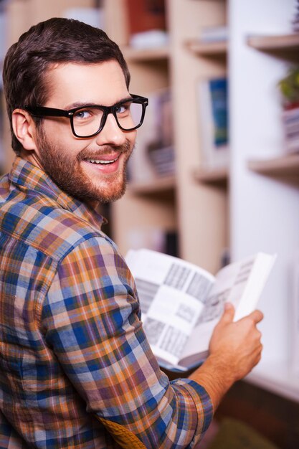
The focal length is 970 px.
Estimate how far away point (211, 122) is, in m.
2.248
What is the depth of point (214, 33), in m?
2.199
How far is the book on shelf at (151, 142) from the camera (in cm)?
259.3
